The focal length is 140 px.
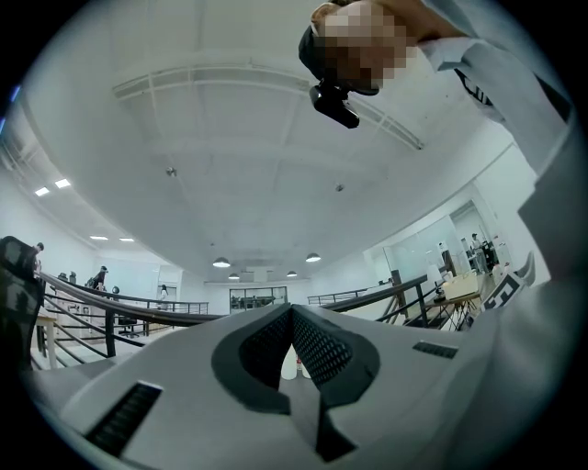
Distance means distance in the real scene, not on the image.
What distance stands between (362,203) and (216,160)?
3874 millimetres

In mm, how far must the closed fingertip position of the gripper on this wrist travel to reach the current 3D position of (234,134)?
2734

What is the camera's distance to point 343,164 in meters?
2.72

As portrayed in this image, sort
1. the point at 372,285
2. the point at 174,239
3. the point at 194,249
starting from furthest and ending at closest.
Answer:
the point at 194,249, the point at 372,285, the point at 174,239

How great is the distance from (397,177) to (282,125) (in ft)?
9.18

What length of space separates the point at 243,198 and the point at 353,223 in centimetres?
331.2

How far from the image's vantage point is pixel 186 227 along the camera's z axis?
3.67 m

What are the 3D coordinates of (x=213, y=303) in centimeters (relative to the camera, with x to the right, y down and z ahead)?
(-404.0, 340.3, 582.8)

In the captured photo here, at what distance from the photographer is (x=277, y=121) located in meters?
1.86

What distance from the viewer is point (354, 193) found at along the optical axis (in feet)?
12.04

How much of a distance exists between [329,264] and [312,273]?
1459 mm

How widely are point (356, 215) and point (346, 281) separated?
260.7cm

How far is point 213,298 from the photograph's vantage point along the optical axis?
5926 millimetres

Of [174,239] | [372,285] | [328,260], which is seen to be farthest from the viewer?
[328,260]

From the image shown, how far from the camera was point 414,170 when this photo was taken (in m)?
2.31

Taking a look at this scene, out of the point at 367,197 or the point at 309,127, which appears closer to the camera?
the point at 309,127

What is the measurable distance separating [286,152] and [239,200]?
5.899 ft

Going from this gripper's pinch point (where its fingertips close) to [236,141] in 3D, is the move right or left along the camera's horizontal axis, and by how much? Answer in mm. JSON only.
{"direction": "left", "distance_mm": 1046}

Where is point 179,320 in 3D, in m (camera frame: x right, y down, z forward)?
(-0.646, 0.483, 0.561)

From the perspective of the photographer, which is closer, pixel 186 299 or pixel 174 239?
pixel 174 239

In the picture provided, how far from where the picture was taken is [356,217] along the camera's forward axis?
4.06m

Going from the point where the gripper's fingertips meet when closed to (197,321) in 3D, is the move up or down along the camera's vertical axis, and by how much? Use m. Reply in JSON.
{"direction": "down", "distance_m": 0.430}

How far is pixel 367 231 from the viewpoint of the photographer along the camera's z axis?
3.68 metres

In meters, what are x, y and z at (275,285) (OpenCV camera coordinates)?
(-1.055, 2.638, 6.787)

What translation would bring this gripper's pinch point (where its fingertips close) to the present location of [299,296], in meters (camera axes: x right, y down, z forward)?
(0.199, 3.068, 6.543)

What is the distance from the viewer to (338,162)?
2.67 metres
